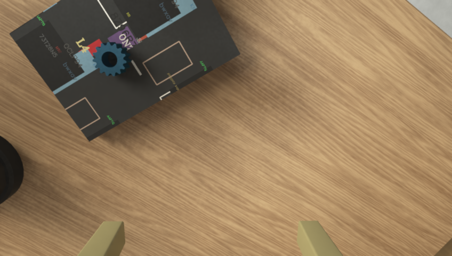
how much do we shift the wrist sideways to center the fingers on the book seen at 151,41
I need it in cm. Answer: 5.8 left
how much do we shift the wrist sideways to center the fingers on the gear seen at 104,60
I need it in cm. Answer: 10.1 left
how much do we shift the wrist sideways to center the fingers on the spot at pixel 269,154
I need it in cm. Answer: 6.4 right
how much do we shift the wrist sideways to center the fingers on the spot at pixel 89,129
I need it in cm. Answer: 12.8 left
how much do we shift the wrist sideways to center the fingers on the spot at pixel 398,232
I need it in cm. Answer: 23.2 right
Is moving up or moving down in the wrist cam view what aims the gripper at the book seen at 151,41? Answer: up
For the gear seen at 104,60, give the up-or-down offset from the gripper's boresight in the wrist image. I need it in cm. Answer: 6.2 up
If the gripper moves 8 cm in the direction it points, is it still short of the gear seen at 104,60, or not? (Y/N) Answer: Y
